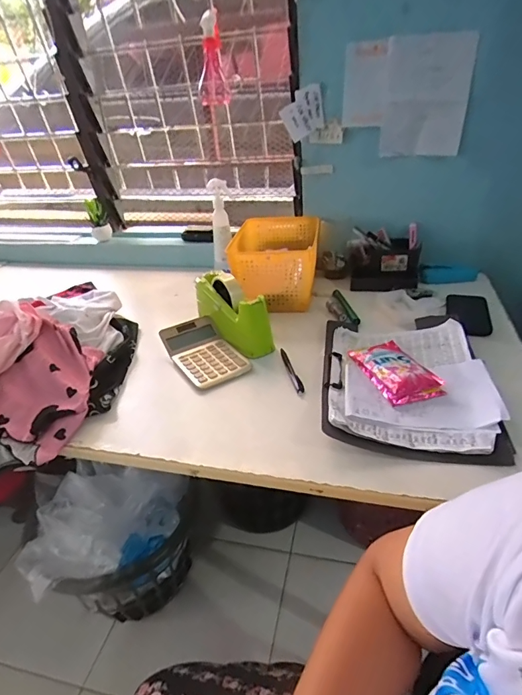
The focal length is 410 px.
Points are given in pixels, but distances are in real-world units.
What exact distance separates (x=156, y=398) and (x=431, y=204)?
2.597 feet

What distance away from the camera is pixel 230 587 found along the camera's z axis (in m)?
1.07

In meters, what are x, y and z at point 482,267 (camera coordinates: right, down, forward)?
(0.522, -0.188, 0.967)

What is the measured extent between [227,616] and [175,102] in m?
1.43

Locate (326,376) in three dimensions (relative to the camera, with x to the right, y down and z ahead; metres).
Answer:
(0.104, 0.047, 0.656)

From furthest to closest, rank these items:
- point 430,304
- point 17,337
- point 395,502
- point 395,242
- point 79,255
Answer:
1. point 79,255
2. point 395,242
3. point 430,304
4. point 17,337
5. point 395,502

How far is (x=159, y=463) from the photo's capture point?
0.55 meters

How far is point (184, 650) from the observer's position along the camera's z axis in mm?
969

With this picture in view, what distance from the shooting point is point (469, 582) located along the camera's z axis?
26.4 cm

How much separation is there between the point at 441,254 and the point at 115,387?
0.79m

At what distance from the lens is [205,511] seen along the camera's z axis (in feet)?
3.93

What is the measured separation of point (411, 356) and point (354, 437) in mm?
229

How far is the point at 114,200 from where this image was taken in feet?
4.00

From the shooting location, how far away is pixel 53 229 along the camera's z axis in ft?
4.29

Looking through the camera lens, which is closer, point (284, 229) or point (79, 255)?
point (284, 229)

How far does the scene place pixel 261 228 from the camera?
1.03 metres

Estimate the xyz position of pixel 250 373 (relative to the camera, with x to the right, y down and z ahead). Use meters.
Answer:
(-0.018, 0.045, 0.699)

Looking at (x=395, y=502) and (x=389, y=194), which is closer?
(x=395, y=502)

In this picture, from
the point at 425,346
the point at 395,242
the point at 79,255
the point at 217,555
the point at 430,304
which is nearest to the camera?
the point at 425,346

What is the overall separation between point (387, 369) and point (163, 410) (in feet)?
1.16

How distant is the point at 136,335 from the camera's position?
839 mm

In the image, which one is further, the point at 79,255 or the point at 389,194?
the point at 79,255

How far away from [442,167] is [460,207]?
107 mm
